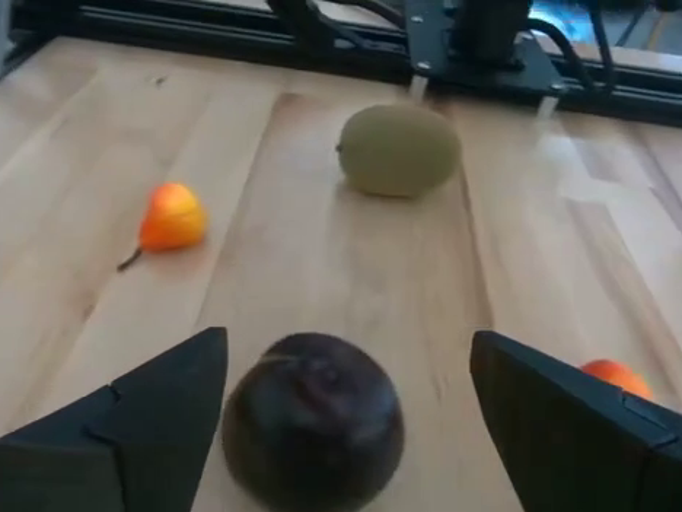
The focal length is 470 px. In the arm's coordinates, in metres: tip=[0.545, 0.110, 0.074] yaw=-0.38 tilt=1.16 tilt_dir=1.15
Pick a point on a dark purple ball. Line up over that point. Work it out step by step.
Dark purple ball: pixel (315, 409)
Going straight down, the gripper lands at: (342, 410)
Error right in the picture ≈ -0.008 m
Error up in the picture ≈ 0.000 m
Picture right, in the arm's axes = (cos(yaw), sin(yaw)) = (cos(-0.38), sin(-0.38)) = (0.929, -0.371)
Picture up, in the arm's axes = (-sin(yaw), cos(yaw)) = (0.371, 0.929)
Move = error right * picture right + error up * picture up = -0.008 * (0.929, -0.371) + 0.000 * (0.371, 0.929) = (-0.007, 0.003) m
New position = tip + move = (0.545, 0.110) + (-0.007, 0.003) = (0.538, 0.113) m
Distance to move = sqrt((-0.007)^2 + 0.003^2) = 0.008 m
Lined up to begin with (within 0.02 m)? 0.008 < 0.02, so yes
